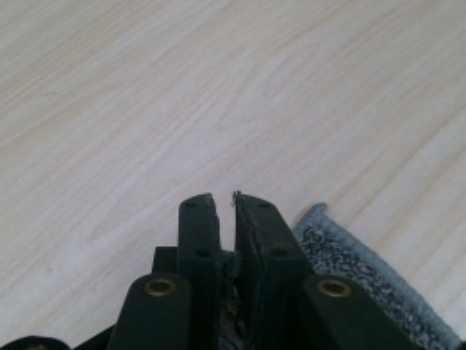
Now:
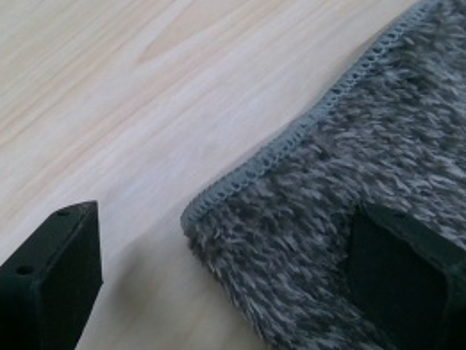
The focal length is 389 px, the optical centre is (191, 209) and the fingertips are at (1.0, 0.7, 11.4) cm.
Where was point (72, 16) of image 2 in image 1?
[39, 195]
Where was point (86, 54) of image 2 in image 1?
[49, 230]
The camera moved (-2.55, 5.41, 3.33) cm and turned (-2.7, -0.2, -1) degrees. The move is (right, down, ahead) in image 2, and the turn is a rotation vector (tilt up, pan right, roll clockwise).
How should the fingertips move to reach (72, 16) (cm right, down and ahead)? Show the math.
Match in image 1: (39, 195)
Lens distortion: small
With the camera's turn undone = (39, 195) rotated by (2.7, 0.2, 1) degrees = (41, 174)
Disparity in y = 174 - 16 = 158 px
Pixels from centre = 174 - 209 = -35 px
Depth = (focal length · move down - pixels from centre · move ahead) / disparity = (389 · 5.41 - (-35) · 3.33) / 158 = (2104.49 - (-116.55)) / 158 = 2221.04 / 158 = 14.1 cm
Right of the camera = (x - centre x) · depth / focal length = (72 - 191) · 14.1 / 389 = -4.3 cm
Down from the camera = (y - centre y) · depth / focal length = (16 - 209) · 14.1 / 389 = -7.0 cm
Offset = (right, down, depth) - fingertips = (-4.3, -7.0, 14.1) - (1.0, 0.7, 11.4) = (-5.3, -7.7, 2.7) cm
Between the fingers? no
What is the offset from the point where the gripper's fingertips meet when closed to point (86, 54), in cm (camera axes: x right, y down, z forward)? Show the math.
Match in image 1: (49, 230)
Lens distortion: small
With the camera's turn undone = (49, 230) rotated by (2.7, 0.2, 1) degrees = (51, 209)
Disparity in y = 209 - 54 = 155 px
Pixels from centre = 209 - 209 = 0 px
Depth = (focal length · move down - pixels from centre · move ahead) / disparity = (389 · 5.41 - 0 · 3.33) / 155 = (2104.49 - 0) / 155 = 2104.49 / 155 = 13.6 cm
Right of the camera = (x - centre x) · depth / focal length = (86 - 191) · 13.6 / 389 = -3.7 cm
Down from the camera = (y - centre y) · depth / focal length = (54 - 209) · 13.6 / 389 = -5.4 cm
Offset = (right, down, depth) - fingertips = (-3.7, -5.4, 13.6) - (1.0, 0.7, 11.4) = (-4.7, -6.1, 2.2) cm
Between the fingers? no
